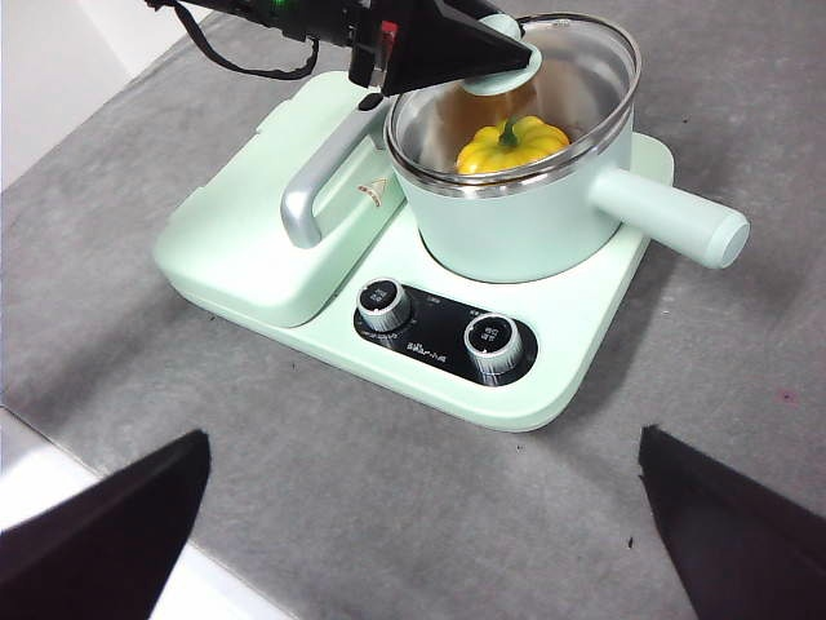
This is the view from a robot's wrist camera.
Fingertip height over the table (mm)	248
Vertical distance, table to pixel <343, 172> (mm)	105
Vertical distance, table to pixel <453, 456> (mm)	0
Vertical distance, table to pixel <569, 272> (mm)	54
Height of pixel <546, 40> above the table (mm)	148
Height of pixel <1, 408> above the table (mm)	0
